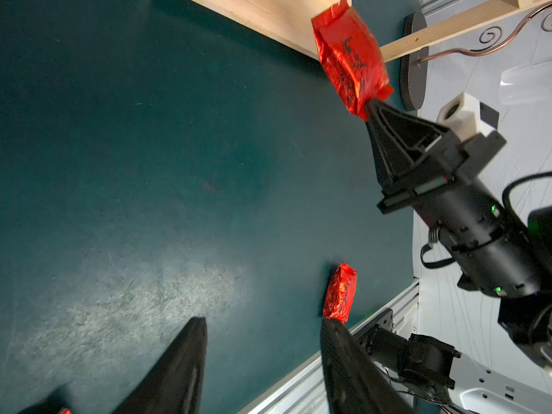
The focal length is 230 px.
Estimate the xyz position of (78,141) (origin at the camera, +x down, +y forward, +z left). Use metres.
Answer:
(-0.046, 0.166, 0.150)

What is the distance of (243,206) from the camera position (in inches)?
10.71

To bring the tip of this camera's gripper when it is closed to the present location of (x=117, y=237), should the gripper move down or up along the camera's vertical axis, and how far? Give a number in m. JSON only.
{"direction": "up", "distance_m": 0.024}

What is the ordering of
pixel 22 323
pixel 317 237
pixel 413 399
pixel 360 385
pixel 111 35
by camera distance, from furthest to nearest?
pixel 413 399 > pixel 317 237 > pixel 111 35 > pixel 22 323 > pixel 360 385

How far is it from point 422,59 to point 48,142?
0.713m

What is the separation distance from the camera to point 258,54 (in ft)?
0.893

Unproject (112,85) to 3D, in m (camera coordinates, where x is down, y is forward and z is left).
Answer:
(-0.092, 0.178, 0.132)

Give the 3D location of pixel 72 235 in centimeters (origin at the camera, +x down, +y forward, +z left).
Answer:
(2.0, 16.8, 15.4)

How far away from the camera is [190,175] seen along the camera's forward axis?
0.744ft

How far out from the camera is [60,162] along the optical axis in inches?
6.31

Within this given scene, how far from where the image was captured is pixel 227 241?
0.261 meters

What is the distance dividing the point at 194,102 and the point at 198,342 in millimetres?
207

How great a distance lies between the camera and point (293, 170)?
327 millimetres

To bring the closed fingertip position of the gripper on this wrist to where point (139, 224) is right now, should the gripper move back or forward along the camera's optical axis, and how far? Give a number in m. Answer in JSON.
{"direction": "forward", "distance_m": 0.102}

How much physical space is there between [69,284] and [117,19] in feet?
0.653

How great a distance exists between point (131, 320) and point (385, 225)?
20.09 inches

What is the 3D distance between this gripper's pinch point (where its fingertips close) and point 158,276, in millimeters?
158

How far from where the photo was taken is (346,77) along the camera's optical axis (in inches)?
8.70

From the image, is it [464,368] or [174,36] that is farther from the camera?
[464,368]

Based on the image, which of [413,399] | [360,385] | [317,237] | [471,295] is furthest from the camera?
[471,295]

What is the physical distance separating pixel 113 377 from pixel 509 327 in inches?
13.63

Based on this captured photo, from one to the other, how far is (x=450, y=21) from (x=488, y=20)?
1.41 inches

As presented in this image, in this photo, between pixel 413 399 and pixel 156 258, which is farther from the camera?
pixel 413 399

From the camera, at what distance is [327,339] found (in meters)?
0.090

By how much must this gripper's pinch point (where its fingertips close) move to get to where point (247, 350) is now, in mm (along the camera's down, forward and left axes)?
(119, 196, 32)

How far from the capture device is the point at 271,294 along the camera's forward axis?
31.3 centimetres

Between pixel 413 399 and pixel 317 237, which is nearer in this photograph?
pixel 317 237
